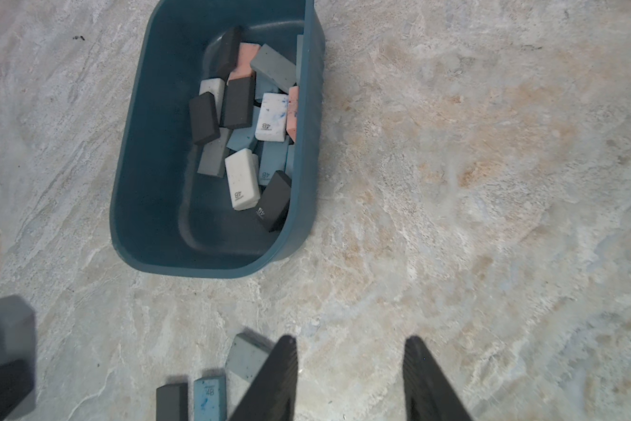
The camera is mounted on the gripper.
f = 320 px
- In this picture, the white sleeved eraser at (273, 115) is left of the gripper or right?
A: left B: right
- A
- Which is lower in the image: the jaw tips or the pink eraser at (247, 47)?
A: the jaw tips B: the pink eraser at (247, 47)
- A
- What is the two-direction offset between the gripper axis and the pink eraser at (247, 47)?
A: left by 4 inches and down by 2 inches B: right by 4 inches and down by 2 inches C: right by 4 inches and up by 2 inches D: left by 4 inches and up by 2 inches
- D
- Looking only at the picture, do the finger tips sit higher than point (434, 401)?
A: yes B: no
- A
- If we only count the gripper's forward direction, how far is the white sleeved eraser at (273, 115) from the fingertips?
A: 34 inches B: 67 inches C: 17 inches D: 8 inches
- D
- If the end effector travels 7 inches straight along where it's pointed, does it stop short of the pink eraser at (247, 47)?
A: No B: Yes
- B
